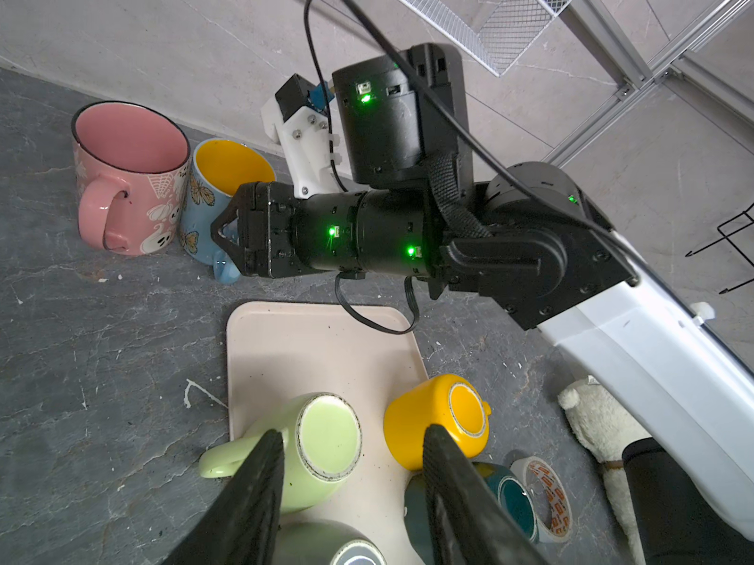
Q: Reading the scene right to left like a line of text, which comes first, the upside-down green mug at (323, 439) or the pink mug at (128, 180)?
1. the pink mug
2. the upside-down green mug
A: 2.
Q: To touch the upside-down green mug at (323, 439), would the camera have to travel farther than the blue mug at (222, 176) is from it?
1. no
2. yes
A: 1.
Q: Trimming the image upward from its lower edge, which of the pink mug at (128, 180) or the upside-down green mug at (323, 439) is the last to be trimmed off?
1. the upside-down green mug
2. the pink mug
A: 2.
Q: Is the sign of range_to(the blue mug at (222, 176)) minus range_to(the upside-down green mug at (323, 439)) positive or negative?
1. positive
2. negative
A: 1.
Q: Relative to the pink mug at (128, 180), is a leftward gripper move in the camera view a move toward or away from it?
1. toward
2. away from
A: 1.
